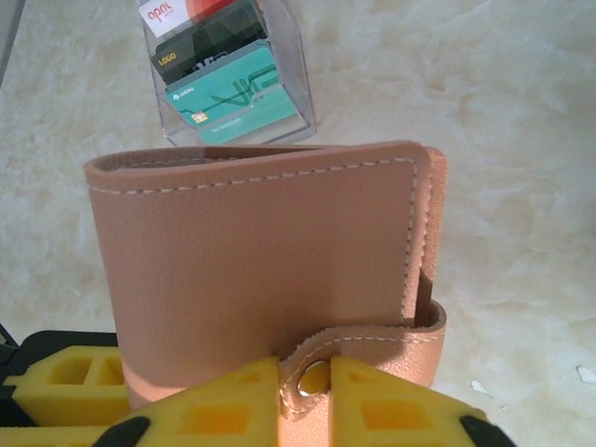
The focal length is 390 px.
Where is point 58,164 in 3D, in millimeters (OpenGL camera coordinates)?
(-265, 65, -424)

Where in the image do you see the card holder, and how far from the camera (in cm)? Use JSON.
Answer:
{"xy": [255, 247], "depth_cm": 7.8}

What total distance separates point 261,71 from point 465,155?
0.14 meters

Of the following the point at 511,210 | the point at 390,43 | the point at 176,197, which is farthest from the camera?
the point at 390,43

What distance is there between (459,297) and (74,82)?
0.46 meters

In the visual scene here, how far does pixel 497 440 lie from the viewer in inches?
2.20

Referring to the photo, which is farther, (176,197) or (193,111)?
(193,111)

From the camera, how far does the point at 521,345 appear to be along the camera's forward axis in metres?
0.20

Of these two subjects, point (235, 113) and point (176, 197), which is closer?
point (176, 197)

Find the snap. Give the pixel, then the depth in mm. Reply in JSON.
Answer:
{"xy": [314, 377], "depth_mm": 86}

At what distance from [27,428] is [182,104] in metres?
0.24

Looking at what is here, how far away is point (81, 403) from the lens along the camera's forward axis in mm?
103

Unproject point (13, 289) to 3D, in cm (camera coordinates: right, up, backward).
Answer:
(-31.0, -7.2, -41.5)

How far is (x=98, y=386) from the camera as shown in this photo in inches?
4.17

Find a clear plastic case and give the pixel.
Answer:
(225,75)

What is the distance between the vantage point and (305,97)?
28.2 cm

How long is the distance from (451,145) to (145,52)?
320 mm

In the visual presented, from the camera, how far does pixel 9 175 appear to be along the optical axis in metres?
0.47

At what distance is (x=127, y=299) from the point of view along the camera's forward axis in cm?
7.9

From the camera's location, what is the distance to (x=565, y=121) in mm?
213
